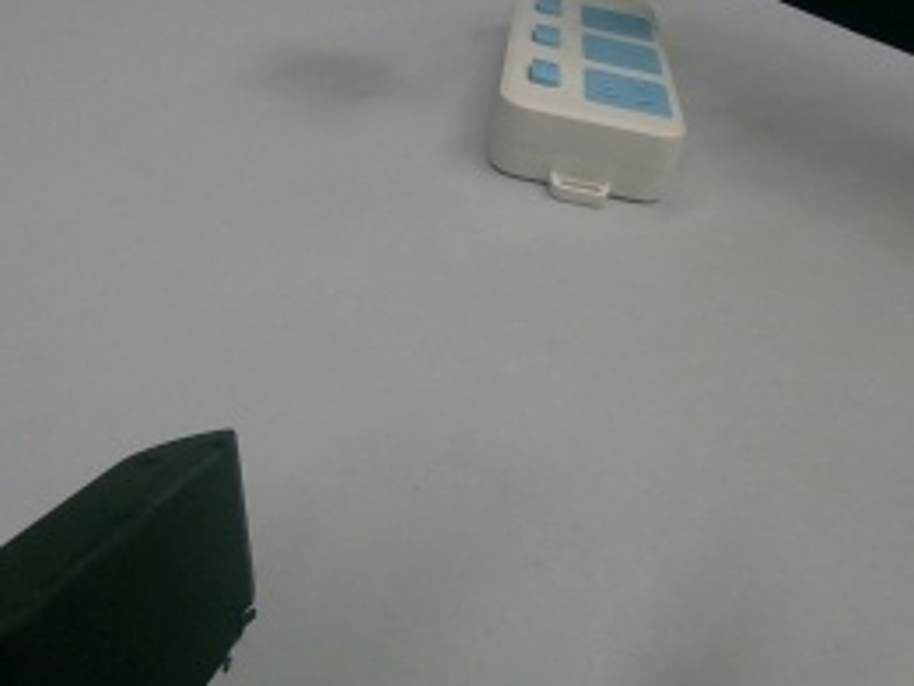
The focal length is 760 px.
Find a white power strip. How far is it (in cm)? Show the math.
Pixel: (586, 117)
Opposite edges: (504, 79), (682, 116)
Apparent span = √((682 − 504)² + (116 − 79)²) = 182 px
Physical span ≈ 6.9 cm
Distance from the camera = focal length × physical span ÷ apparent span = 760 × 6.9 ÷ 182 = 28.8 cm
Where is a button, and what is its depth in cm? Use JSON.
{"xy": [607, 50], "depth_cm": 32.5}
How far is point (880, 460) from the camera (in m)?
0.217
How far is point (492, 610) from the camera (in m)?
0.159
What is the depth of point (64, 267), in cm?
20.7
